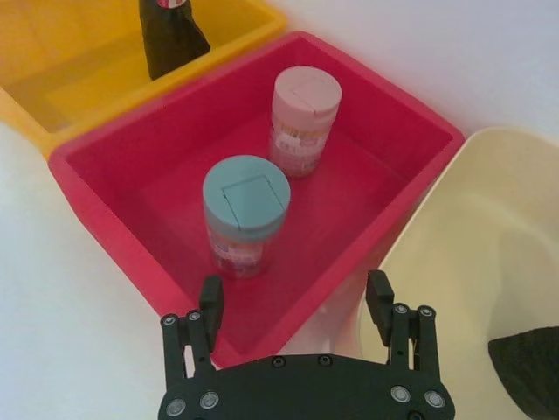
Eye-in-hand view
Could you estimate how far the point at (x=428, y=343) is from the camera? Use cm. 13.5 cm
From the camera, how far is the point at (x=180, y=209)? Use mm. 273 mm
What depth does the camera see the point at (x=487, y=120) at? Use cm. 28.3 cm
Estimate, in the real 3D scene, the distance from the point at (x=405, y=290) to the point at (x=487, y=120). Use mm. 158 mm
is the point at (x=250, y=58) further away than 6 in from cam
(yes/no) yes
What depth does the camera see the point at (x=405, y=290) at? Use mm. 265 mm
